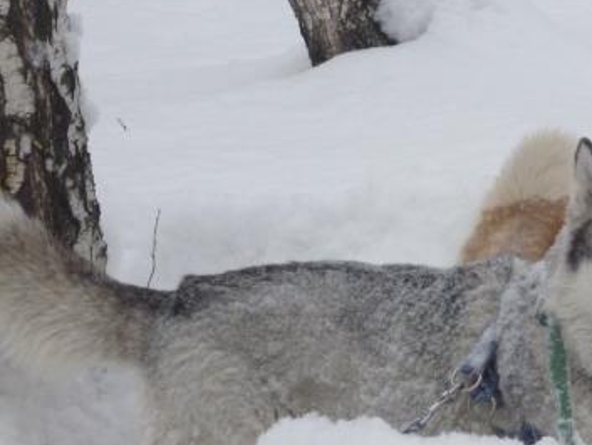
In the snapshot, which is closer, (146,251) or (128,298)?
(128,298)

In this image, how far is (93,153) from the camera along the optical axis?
18.6 feet

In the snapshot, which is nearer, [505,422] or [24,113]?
[505,422]

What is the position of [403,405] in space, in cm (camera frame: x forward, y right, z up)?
(311, 30, -52)

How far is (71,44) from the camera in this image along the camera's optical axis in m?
3.95

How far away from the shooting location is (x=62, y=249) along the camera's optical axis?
10.9 feet

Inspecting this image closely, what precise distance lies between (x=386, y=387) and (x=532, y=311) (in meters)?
0.47

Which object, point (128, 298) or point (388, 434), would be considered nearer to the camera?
point (388, 434)

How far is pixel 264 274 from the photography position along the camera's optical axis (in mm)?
3297

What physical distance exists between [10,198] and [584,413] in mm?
2061

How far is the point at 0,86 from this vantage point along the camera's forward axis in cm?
372

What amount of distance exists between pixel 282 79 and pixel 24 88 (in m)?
3.04

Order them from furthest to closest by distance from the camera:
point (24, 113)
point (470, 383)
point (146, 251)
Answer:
1. point (146, 251)
2. point (24, 113)
3. point (470, 383)

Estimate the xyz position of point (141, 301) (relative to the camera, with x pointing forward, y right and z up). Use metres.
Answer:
(3.29, -0.45, -0.23)

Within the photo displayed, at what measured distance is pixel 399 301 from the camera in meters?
3.22

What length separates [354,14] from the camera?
21.9 feet

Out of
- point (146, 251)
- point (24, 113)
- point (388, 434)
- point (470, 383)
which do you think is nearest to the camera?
point (388, 434)

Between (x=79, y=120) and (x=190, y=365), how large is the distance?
1281 mm

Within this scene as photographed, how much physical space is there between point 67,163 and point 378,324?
141 centimetres

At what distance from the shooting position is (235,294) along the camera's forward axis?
127 inches

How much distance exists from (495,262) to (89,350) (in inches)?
48.5

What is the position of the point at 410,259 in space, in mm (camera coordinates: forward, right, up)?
(4706, 490, -159)

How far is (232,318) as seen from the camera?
3.17m
